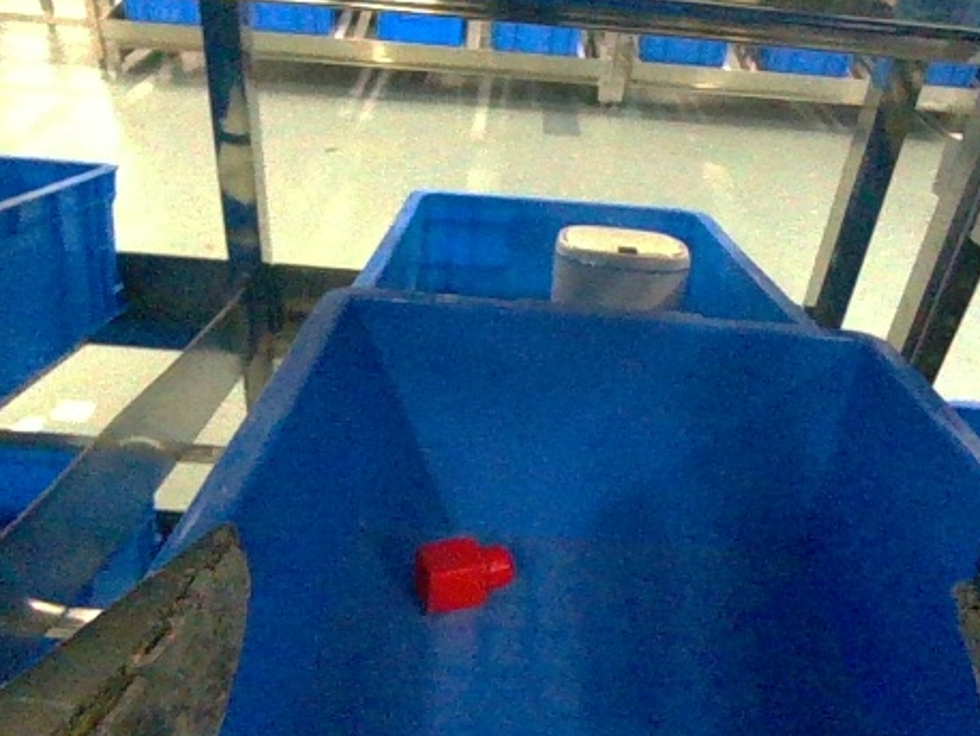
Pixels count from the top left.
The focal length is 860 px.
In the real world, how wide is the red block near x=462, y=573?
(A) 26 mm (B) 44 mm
B
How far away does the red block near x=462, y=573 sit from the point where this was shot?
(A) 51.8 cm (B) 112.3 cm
A
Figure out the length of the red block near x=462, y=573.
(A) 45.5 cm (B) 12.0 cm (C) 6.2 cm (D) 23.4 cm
C
